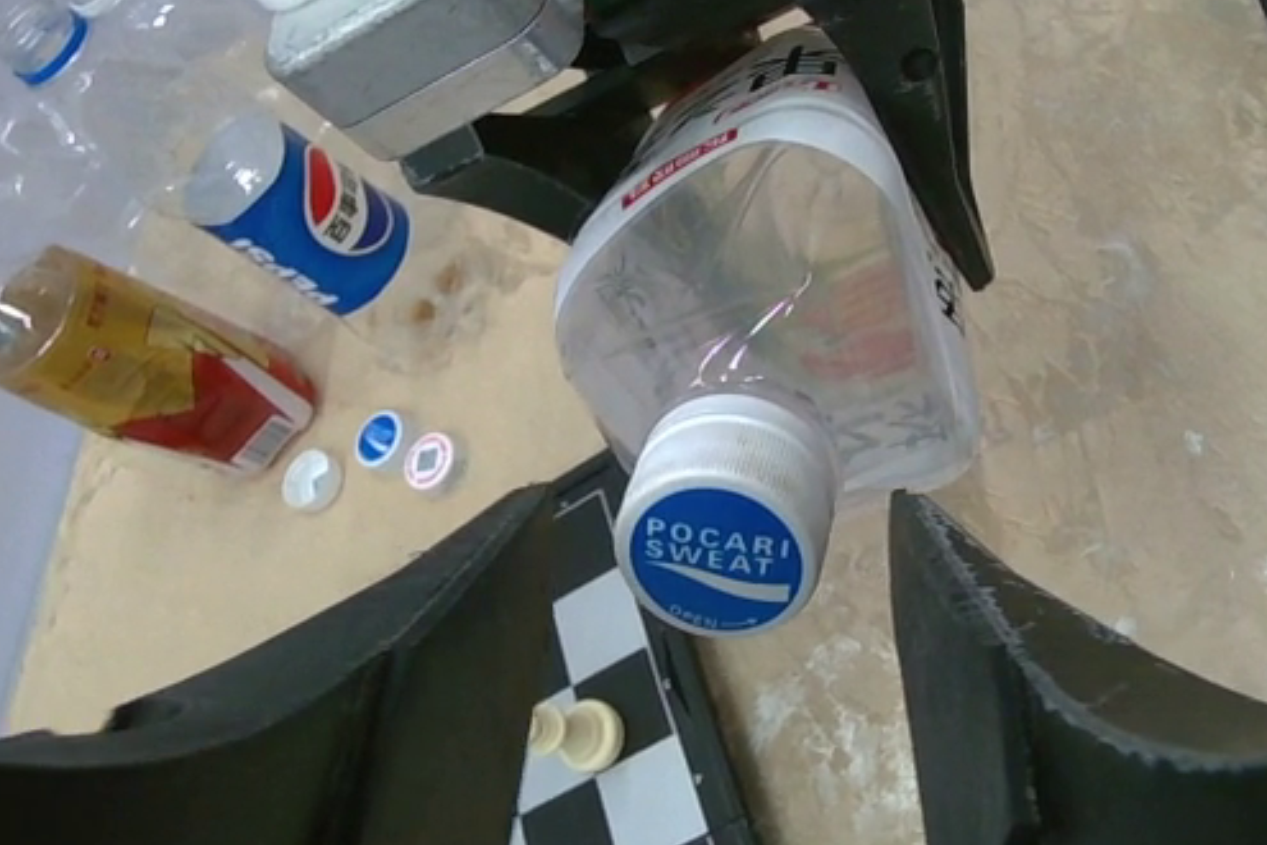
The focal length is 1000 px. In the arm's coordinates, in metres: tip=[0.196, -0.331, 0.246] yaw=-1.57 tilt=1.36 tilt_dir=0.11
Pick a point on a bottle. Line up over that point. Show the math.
Bottle: at (784, 272)
Where the gripper would land: (718, 521)
Offset right in the picture ≈ 0.006 m
Offset up in the picture ≈ 0.047 m
Picture right, in the arm's axes = (cos(yaw), sin(yaw)) = (cos(-1.57), sin(-1.57)) = (0.001, -1.000)
Picture up, in the arm's axes = (-sin(yaw), cos(yaw)) = (1.000, 0.001)
Move = offset right · picture right + offset up · picture up = 0.006 · (0.001, -1.000) + 0.047 · (1.000, 0.001) = (0.047, -0.006) m
New position = tip + move = (0.196, -0.331) + (0.047, -0.006) = (0.243, -0.337) m
Length of the move = √(0.047² + (-0.006)²) = 0.047 m
Lined up already (within 0.02 m)? 0.047 ≥ 0.02, so no
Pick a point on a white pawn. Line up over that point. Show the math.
White pawn: at (574, 733)
Where the gripper would land: (718, 521)
Offset right in the picture ≈ -0.157 m
Offset up in the picture ≈ 0.001 m
Picture right, in the arm's axes = (cos(yaw), sin(yaw)) = (cos(-1.57), sin(-1.57)) = (0.001, -1.000)
Picture up, in the arm's axes = (-sin(yaw), cos(yaw)) = (1.000, 0.001)
Move = offset right · picture right + offset up · picture up = -0.157 · (0.001, -1.000) + 0.001 · (1.000, 0.001) = (0.001, 0.157) m
New position = tip + move = (0.196, -0.331) + (0.001, 0.157) = (0.197, -0.174) m
Length of the move = √(0.001² + 0.157²) = 0.157 m
Lined up already (within 0.02 m)? 0.157 ≥ 0.02, so no
